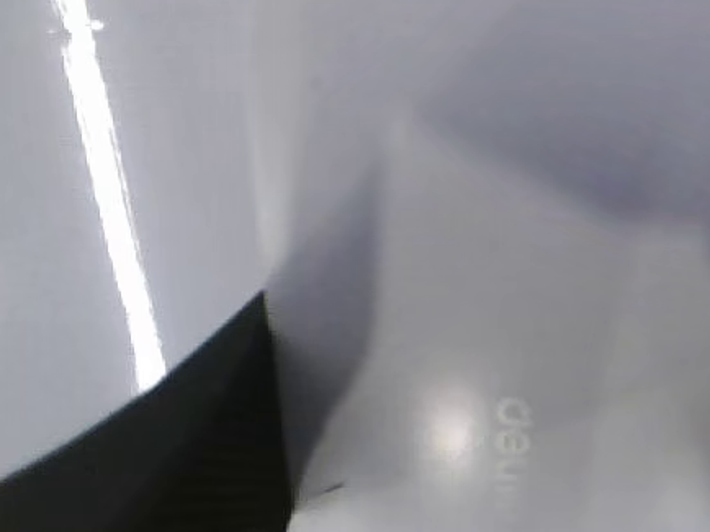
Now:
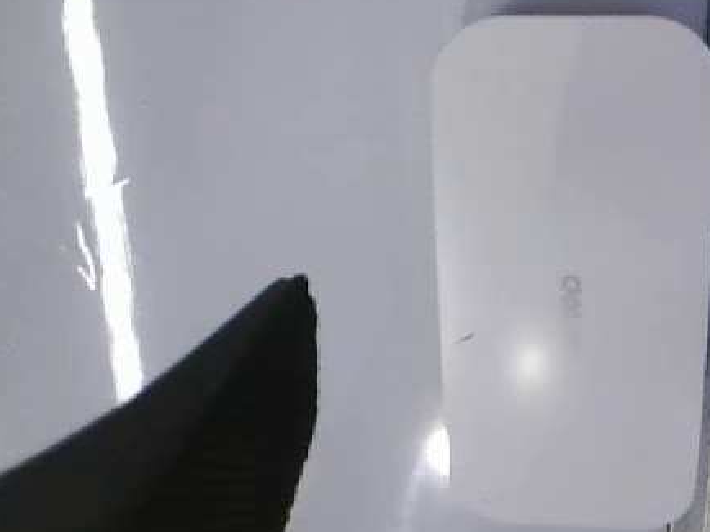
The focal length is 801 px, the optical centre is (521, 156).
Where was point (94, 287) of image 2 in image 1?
out of view
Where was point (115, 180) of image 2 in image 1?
out of view
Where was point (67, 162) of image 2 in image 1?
out of view
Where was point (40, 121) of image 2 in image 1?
out of view
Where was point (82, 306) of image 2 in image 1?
out of view
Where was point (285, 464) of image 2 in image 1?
on the gripper
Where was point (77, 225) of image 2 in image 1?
out of view
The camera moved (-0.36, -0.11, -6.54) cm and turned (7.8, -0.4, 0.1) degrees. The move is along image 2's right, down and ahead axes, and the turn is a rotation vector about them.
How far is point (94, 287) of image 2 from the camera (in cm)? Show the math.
In image 1: out of view, so can't triangulate
Depth by eye ≈ 22.7 cm
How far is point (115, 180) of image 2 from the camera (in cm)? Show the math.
In image 1: out of view, so can't triangulate
Depth by eye ≈ 21.5 cm
